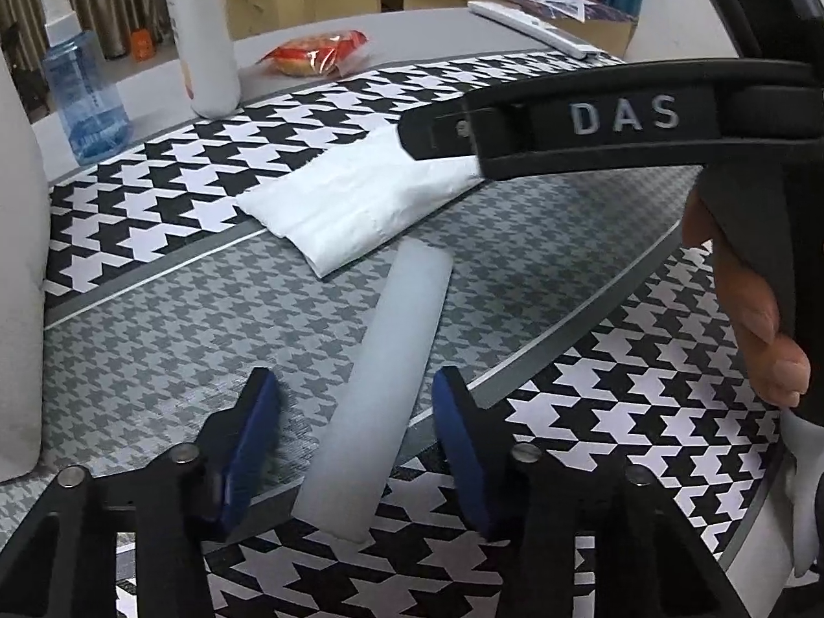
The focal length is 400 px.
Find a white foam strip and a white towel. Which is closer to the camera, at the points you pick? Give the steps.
White foam strip: at (352, 463), depth ≈ 10.4 cm
White towel: at (359, 194), depth ≈ 16.5 cm
Comparison: 10.4 < 16.5
Answer: white foam strip
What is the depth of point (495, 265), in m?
0.16
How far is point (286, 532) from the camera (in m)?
0.10
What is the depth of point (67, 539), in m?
0.05
